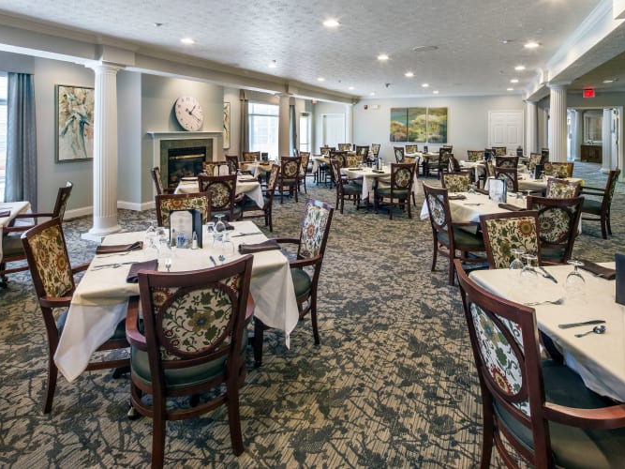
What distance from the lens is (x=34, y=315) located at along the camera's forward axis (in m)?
3.75

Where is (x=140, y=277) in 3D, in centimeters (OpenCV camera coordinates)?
(-62, 15, 165)

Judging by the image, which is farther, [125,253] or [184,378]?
[125,253]

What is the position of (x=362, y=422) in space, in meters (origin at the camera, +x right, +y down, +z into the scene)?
(0.26, 0.97, 2.31)

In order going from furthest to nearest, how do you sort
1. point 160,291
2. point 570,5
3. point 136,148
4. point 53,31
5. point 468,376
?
point 136,148 → point 53,31 → point 570,5 → point 468,376 → point 160,291

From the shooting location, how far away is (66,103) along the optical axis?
7647mm

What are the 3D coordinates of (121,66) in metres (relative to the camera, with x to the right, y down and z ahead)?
(-2.82, -2.49, 6.75)

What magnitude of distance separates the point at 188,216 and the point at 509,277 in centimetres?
191

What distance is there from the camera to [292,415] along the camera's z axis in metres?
2.37

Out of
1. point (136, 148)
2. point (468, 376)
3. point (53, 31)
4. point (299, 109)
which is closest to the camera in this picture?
point (468, 376)

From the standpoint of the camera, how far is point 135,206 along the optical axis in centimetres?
890

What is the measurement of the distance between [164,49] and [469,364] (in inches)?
264

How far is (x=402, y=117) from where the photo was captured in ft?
56.3

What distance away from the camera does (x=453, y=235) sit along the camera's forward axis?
14.0 feet

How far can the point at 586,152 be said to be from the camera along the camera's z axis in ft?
74.7

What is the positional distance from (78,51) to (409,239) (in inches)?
207

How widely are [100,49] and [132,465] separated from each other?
20.1ft

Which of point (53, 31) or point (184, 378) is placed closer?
point (184, 378)

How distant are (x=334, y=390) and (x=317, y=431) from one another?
1.25 ft

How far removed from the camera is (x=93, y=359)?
118 inches

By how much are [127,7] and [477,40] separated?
4.76 m

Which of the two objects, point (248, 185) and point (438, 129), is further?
point (438, 129)

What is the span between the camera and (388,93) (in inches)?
606
